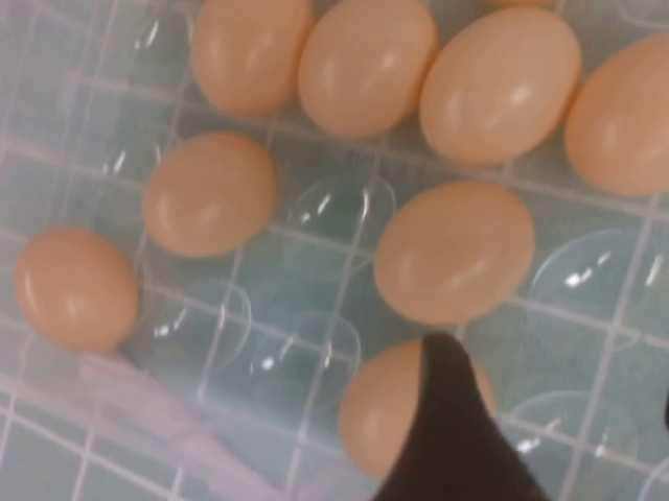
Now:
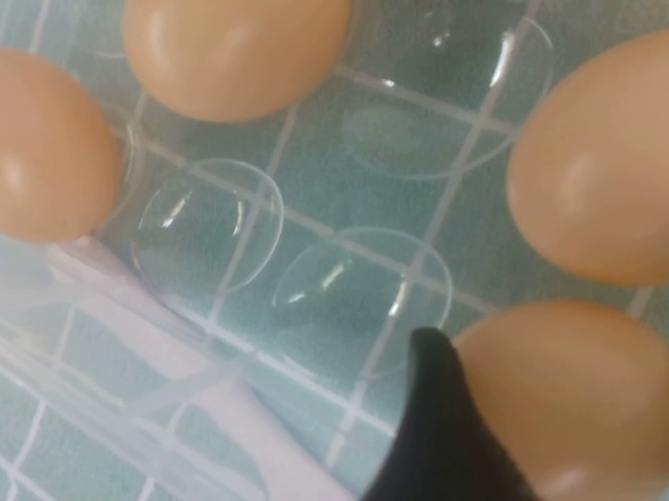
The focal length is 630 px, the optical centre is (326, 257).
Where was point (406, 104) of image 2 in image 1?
[312, 241]
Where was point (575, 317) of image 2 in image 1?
[405, 356]
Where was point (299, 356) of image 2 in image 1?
[261, 410]
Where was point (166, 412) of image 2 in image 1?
[172, 466]
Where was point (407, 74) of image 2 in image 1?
[310, 223]
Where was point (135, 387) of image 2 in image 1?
[148, 451]
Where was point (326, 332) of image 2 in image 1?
[278, 391]
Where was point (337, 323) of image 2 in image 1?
[284, 384]
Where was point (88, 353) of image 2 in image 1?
[111, 431]
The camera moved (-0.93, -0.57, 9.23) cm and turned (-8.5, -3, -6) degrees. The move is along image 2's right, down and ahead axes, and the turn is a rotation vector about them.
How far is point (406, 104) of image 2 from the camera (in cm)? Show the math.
Same point in image 1: (312, 241)
Lens distortion: small
With the camera's turn undone = (312, 241) rotated by (8.5, 3, 6) degrees = (352, 147)
Parallax in x = 352 − 406 = -54 px
Pixels from centre = 352 − 326 = 26 px
Depth = (focal length × move right − pixels from centre × move ahead) ÷ parallax = (630 × (-0.93) − 26 × 9.23) ÷ (-54) = (-585.9 − 239.98) ÷ (-54) = -825.88 ÷ (-54) = 15.3 cm
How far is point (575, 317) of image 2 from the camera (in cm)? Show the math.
Same point in image 1: (405, 356)
Lens distortion: small
With the camera's turn undone = (405, 356) rotated by (8.5, 3, 6) degrees = (432, 272)
Parallax in x = 432 − 575 = -143 px
Pixels from centre = 432 − 326 = 106 px
Depth = (focal length × move right − pixels from centre × move ahead) ÷ parallax = (630 × (-0.93) − 106 × 9.23) ÷ (-143) = (-585.9 − 978.38) ÷ (-143) = -1564.28 ÷ (-143) = 10.9 cm
